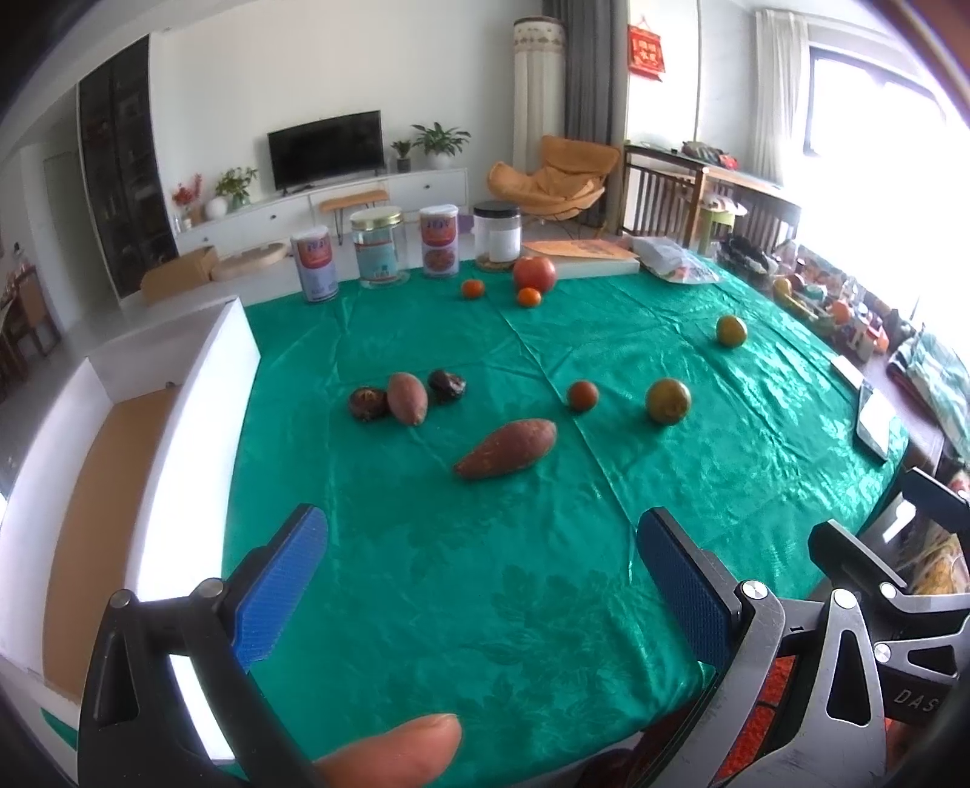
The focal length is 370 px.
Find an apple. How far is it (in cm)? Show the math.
Location: (534, 273)
Endpoints: (512, 274), (557, 274)
Size in pixels = 557 − 512 = 45 px
Physical size ≈ 6.9 cm
Distance = focal length × physical size ÷ size in pixels = 370 × 6.9 ÷ 45 = 56.7 cm
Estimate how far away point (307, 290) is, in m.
0.552
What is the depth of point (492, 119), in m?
2.371
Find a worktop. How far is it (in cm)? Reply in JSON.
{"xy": [545, 606], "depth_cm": 23.1}
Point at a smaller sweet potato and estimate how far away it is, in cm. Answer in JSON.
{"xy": [407, 397], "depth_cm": 34.5}
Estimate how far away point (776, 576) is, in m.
0.220
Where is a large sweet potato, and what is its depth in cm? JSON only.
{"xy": [506, 448], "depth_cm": 30.3}
